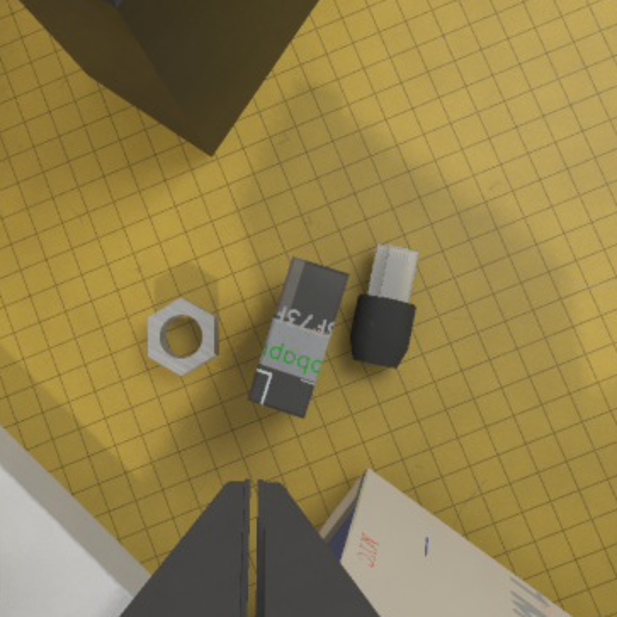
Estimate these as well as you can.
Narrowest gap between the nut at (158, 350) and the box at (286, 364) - 15mm
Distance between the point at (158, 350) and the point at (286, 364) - 56mm
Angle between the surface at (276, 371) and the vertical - 90°
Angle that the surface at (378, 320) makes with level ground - 3°
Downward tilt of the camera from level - 88°
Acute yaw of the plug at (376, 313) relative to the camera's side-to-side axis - 78°
